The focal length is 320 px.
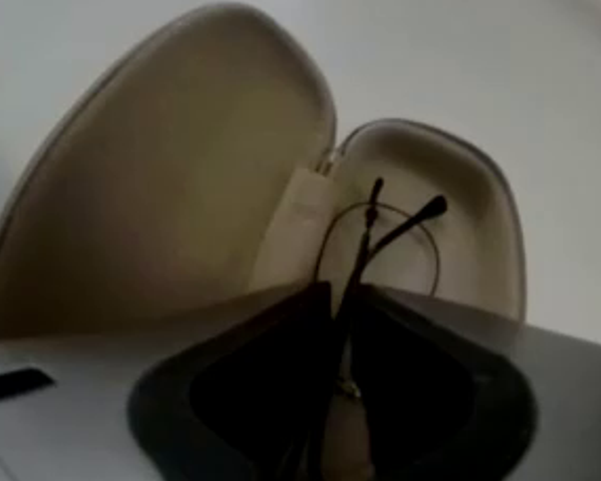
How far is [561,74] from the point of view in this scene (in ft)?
0.471

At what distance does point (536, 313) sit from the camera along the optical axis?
13.1 centimetres

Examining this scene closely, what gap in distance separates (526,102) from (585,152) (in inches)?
1.85

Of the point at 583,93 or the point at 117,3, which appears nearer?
the point at 583,93

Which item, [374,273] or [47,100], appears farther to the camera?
[47,100]

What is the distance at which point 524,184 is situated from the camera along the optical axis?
0.453ft

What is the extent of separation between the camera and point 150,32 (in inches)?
6.44

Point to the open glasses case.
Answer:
(163, 144)

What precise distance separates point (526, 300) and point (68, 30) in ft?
1.047

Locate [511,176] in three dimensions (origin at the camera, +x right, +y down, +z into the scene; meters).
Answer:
(0.106, -0.026, 0.139)

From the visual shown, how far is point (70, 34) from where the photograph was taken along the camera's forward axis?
6.64 inches

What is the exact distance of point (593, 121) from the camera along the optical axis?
0.139 metres

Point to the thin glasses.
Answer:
[429, 207]

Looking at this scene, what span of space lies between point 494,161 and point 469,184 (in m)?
0.027

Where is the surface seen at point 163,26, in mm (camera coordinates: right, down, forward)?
(-90, -124, 160)

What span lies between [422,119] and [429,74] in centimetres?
3.0

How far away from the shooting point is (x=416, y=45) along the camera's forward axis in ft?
0.500

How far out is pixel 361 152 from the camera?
0.131 m
